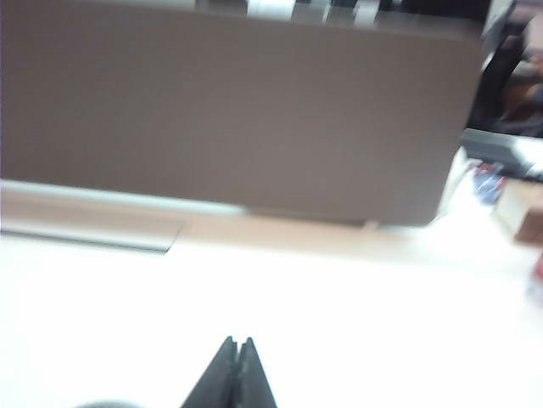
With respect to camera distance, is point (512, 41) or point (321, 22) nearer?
point (321, 22)

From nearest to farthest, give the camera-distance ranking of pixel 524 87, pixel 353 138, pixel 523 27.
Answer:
pixel 353 138, pixel 523 27, pixel 524 87

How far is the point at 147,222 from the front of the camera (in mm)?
668

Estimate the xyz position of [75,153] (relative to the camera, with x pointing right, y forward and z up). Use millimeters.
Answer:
(-335, 649, 82)

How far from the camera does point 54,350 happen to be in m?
0.416

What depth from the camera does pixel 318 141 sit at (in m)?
0.608

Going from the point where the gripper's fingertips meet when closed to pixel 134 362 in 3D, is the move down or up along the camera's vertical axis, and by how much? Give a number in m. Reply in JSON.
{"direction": "down", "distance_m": 0.132}

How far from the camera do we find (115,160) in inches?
25.58

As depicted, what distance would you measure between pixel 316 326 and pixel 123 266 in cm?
28.7

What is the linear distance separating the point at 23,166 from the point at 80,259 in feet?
0.777

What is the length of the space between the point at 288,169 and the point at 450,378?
368 mm

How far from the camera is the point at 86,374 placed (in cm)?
39.3

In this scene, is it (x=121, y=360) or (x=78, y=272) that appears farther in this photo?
(x=78, y=272)

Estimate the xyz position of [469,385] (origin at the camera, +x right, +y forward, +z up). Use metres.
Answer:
(0.208, 0.417, -0.196)

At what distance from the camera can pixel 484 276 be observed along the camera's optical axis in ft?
1.990

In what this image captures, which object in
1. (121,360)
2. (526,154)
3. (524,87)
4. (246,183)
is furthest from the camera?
(524,87)

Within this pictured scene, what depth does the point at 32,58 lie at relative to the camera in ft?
1.873

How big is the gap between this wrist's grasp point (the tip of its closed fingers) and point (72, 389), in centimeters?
36.8

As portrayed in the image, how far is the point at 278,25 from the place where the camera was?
52.9 centimetres

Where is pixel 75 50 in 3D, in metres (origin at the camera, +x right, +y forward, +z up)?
(-0.291, 0.562, 0.220)

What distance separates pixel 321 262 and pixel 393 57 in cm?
31.6

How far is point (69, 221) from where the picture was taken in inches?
25.62

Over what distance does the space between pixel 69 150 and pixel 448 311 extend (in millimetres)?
634

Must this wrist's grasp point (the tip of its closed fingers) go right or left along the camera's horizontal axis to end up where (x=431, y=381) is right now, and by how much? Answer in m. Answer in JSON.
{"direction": "right", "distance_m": 0.176}

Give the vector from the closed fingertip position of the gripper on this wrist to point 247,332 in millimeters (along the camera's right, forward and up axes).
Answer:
(-26, 365, -118)

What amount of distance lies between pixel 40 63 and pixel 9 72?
5.5cm

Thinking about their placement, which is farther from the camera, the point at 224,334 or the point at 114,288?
the point at 114,288
